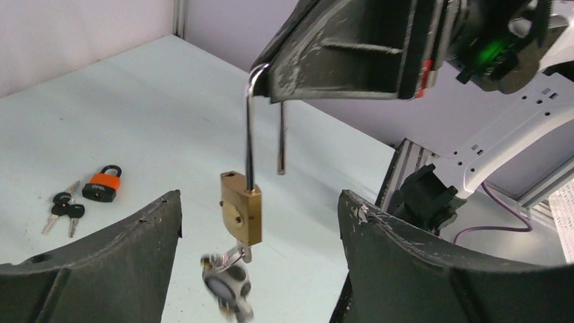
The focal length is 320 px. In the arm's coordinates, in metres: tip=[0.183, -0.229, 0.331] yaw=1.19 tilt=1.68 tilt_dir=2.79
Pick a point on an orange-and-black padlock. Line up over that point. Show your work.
Orange-and-black padlock: at (101, 189)
Where the gripper would land: (259, 198)
Gap right in the image ≈ -0.184 m
Gap up in the image ≈ 0.225 m
Image right, in the arm's axes = (cos(yaw), sin(yaw)) = (cos(1.19), sin(1.19)) = (0.372, 0.928)
Image up, in the arm's axes = (-sin(yaw), cos(yaw)) = (-0.928, 0.372)
Move = gap right × image right + gap up × image up = -0.184 × (0.372, 0.928) + 0.225 × (-0.928, 0.372) = (-0.277, -0.087) m
New position = tip + move = (0.183, -0.229) + (-0.277, -0.087) = (-0.094, -0.316) m
Length of the move = √((-0.277)² + (-0.087)²) = 0.290 m
Lined up already (within 0.02 m)? 0.290 ≥ 0.02, so no
